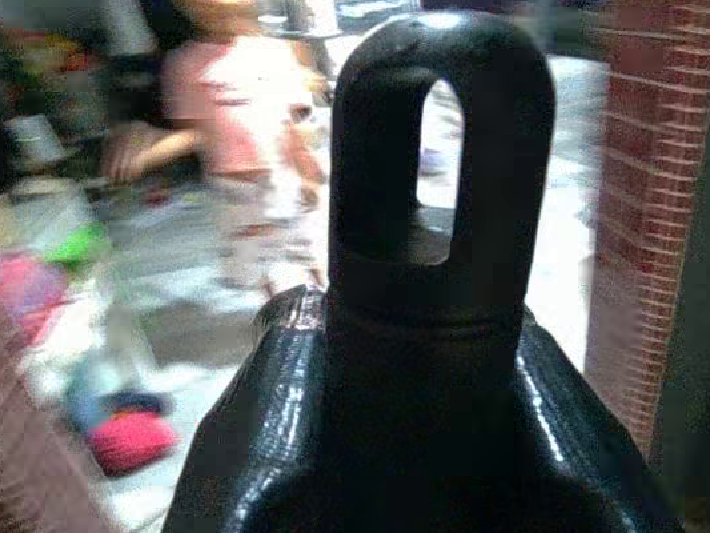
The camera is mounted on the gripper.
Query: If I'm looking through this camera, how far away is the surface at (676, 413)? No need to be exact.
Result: Roughly 80 centimetres.
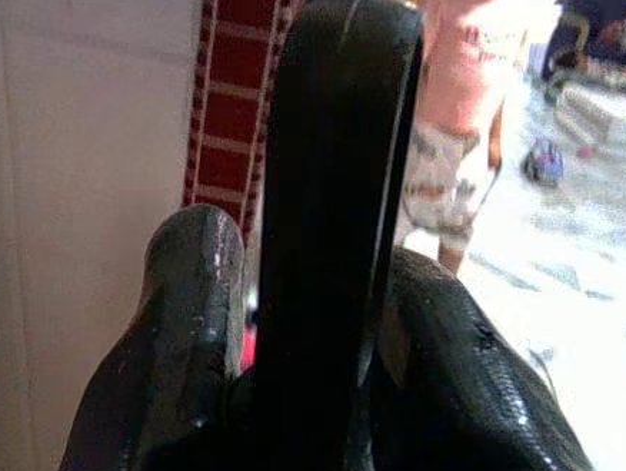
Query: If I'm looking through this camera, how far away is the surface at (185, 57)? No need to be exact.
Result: Roughly 46 centimetres.
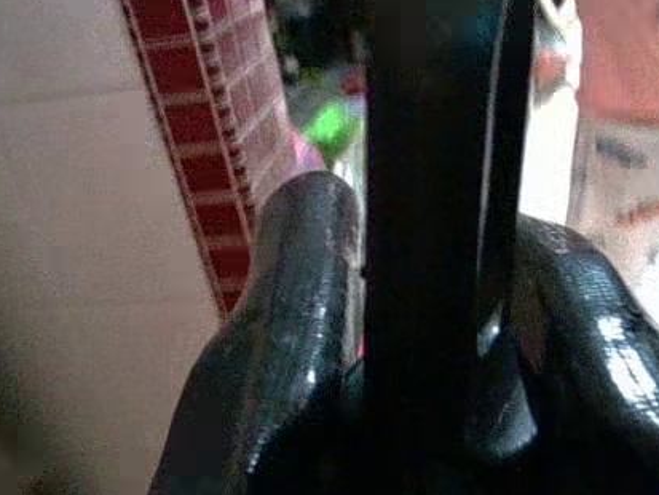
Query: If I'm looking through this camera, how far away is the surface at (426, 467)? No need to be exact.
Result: Roughly 6 centimetres.
